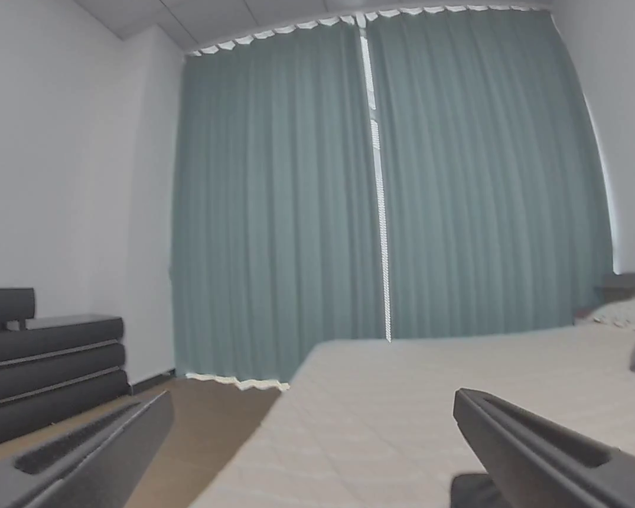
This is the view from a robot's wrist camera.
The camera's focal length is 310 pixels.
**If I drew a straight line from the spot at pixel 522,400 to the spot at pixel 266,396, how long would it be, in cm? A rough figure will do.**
about 165 cm

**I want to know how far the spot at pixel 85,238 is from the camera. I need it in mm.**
about 1901 mm

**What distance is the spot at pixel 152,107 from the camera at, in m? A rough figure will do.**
about 2.08 m

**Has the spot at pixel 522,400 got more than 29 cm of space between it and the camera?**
yes

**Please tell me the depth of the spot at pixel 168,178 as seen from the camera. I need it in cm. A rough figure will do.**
about 229 cm

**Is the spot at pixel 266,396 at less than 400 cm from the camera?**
yes

